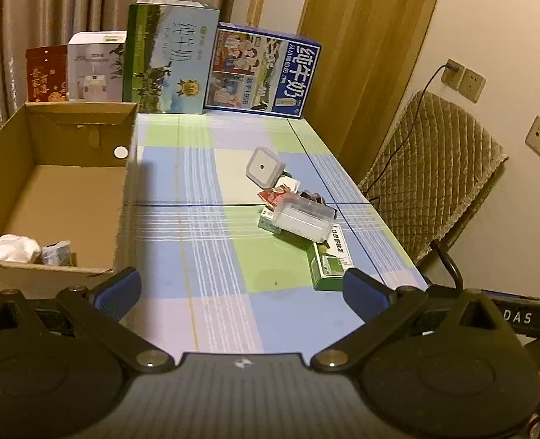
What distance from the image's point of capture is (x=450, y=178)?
2.759 ft

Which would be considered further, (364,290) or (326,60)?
(326,60)

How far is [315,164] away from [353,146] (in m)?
0.545

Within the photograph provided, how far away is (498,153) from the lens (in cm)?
68.4

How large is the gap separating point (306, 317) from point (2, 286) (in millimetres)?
358

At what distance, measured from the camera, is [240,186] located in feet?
1.865

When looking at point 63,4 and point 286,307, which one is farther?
point 63,4

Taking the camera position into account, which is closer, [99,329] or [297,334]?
[99,329]

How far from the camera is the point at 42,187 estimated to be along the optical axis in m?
0.417

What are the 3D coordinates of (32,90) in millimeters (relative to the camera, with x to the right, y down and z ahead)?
(-554, -294, 510)

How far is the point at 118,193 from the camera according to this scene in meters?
0.464

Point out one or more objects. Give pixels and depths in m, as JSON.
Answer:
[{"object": "open cardboard box", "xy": [24, 206], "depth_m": 0.378}, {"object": "quilted chair", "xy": [440, 164], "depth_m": 0.876}, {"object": "checked table", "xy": [209, 247], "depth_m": 0.445}]

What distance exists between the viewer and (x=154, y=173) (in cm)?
53.0

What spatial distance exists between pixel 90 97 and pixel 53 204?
337 millimetres

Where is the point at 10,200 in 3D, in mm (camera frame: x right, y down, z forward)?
(-403, -21, 351)

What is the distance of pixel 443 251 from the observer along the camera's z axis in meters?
0.613

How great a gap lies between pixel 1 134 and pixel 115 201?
22.1cm

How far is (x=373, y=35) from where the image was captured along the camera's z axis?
836mm
